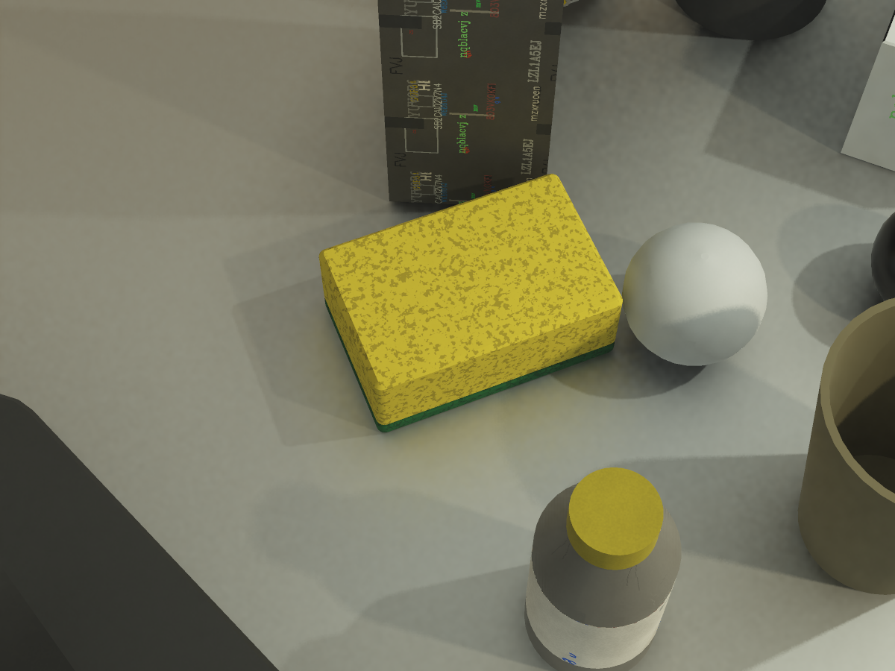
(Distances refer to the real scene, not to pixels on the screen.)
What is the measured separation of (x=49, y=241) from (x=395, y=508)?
0.19 m

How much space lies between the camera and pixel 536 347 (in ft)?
1.99

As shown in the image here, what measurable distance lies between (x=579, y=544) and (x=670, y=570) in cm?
3.8

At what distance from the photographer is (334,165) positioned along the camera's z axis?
0.68m

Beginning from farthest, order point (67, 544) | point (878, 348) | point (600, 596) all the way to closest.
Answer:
1. point (67, 544)
2. point (878, 348)
3. point (600, 596)

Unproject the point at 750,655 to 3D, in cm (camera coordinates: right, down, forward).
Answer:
(11.2, 11.8, 57.6)

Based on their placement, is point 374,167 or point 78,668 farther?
point 374,167

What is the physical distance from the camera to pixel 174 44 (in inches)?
28.16

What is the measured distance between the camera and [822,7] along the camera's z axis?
2.376 feet

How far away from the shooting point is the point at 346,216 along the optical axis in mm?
670

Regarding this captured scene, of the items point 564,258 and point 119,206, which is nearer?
point 564,258

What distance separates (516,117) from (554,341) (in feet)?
0.29

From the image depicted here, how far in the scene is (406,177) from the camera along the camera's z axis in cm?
65.6

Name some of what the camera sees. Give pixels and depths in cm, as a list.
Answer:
- ball (694,294): 59.0 cm
- bottle (600,572): 50.1 cm

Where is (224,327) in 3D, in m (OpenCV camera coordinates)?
(-0.092, -0.003, 0.643)

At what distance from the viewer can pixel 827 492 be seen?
537mm

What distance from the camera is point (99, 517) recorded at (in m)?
0.59
